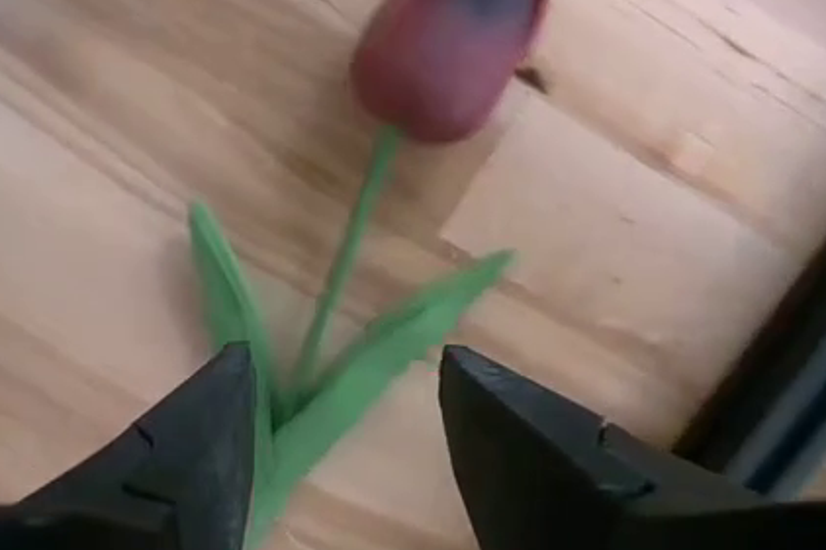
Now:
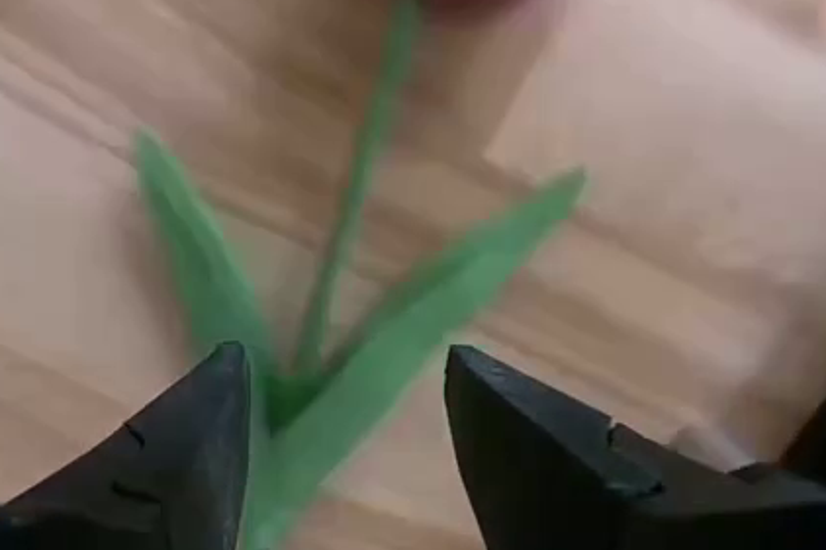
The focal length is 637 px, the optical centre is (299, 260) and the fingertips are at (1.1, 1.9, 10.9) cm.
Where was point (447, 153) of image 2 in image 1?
[413, 233]
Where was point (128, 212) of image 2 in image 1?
[177, 258]
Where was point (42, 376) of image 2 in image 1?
[91, 380]
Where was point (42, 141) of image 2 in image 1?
[115, 201]
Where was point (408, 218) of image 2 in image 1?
[383, 277]
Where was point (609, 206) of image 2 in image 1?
[527, 277]
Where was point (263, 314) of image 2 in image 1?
[270, 341]
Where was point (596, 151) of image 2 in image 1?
[520, 238]
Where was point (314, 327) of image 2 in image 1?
[308, 353]
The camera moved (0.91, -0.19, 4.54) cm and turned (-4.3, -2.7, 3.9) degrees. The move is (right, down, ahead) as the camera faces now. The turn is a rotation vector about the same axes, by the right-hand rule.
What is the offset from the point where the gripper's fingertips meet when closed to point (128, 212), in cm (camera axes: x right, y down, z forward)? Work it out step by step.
In image 1: (177, 258)
Lens distortion: small
Corrected for the turn = (177, 258) rotated by (4.3, 2.7, -3.9) degrees = (206, 218)
Shift in x = 206 − 128 = 78 px
Pixels from centre = 206 − 299 = -93 px
Depth = (focal length × move right − pixels from centre × move ahead) ÷ shift = (637 × 0.91 − (-93) × 4.54) ÷ 78 = (579.67 − (-422.22)) ÷ 78 = 1001.89 ÷ 78 = 12.8 cm
Right of the camera = (x − centre x) × depth ÷ focal length = (128 − 299) × 12.8 ÷ 637 = -3.4 cm
Down from the camera = (y − centre y) × depth ÷ focal length = (212 − 260) × 12.8 ÷ 637 = -1.0 cm
From the fingertips = (right, down, depth) − fingertips = (-3.4, -1.0, 12.8) − (1.1, 1.9, 10.9) = (-4.5, -2.9, 1.9) cm
Between the fingers? no
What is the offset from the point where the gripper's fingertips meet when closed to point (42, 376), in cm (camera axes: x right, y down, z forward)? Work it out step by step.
In image 1: (91, 380)
Lens distortion: small
Corrected for the turn = (91, 380) rotated by (4.3, 2.7, -3.9) degrees = (133, 342)
Shift in x = 133 − 42 = 91 px
Pixels from centre = 133 − 299 = -166 px
Depth = (focal length × move right − pixels from centre × move ahead) ÷ shift = (637 × 0.91 − (-166) × 4.54) ÷ 91 = (579.67 − (-753.64)) ÷ 91 = 1333.31 ÷ 91 = 14.7 cm
Right of the camera = (x − centre x) × depth ÷ focal length = (42 − 299) × 14.7 ÷ 637 = -5.9 cm
Down from the camera = (y − centre y) × depth ÷ focal length = (376 − 260) × 14.7 ÷ 637 = 2.7 cm
From the fingertips = (right, down, depth) − fingertips = (-5.9, 2.7, 14.7) − (1.1, 1.9, 10.9) = (-7.0, 0.8, 3.8) cm
Between the fingers? no
